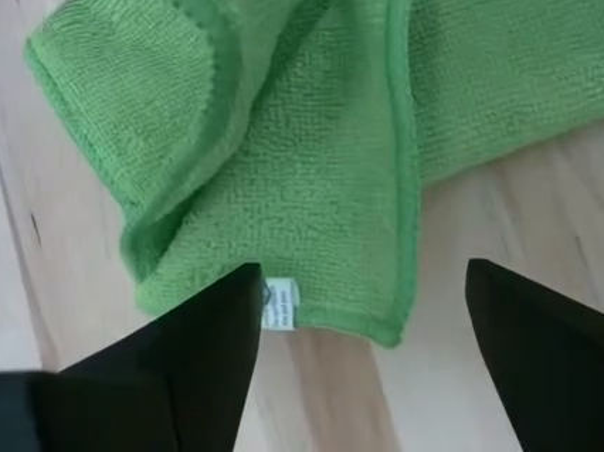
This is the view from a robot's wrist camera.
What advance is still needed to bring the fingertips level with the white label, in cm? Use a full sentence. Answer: The gripper's remaining advance to be level with the white label is 1.3cm.
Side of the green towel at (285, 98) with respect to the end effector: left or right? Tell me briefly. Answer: The green towel lies to the gripper's left.
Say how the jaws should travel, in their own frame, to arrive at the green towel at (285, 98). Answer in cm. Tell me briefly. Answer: Shift 2.0cm left, 3.8cm up and 3.6cm forward.
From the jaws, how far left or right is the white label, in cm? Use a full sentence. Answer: The lateral shift required before the jaws line up with the white label is 2.1cm left.
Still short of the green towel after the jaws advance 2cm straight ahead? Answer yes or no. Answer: yes
